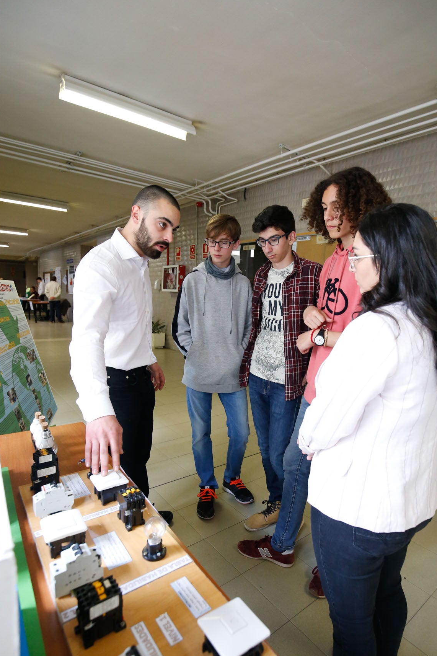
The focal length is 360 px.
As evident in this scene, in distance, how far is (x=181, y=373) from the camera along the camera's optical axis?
19.9 feet

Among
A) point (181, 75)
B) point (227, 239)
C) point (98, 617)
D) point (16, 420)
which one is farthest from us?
point (181, 75)

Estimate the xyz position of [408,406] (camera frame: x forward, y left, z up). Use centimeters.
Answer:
(77, -42, -18)

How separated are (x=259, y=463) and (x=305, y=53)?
325cm

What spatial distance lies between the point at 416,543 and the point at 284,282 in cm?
171

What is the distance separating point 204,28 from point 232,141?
2.01m

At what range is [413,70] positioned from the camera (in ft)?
9.71

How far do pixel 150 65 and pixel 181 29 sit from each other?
56 cm

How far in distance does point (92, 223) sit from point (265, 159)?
7.02 meters

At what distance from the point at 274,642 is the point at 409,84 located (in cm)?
408

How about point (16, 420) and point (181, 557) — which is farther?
point (16, 420)

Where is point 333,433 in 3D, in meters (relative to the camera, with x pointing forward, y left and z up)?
(0.82, -0.27, -0.25)

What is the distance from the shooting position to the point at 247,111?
3.80 meters

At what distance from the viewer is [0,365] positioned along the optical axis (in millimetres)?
2383

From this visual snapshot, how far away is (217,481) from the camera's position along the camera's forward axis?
103 inches

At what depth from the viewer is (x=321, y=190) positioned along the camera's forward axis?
5.46 feet

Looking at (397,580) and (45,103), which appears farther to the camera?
(45,103)

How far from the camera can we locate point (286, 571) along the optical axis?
1.74 metres

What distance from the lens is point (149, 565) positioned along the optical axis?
2.68ft

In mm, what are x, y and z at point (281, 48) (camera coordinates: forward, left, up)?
(2802, -485, 2107)

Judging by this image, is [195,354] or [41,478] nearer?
[41,478]

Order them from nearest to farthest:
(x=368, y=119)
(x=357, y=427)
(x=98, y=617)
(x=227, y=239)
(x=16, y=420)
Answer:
(x=98, y=617)
(x=357, y=427)
(x=227, y=239)
(x=16, y=420)
(x=368, y=119)

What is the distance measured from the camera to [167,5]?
2.47 metres
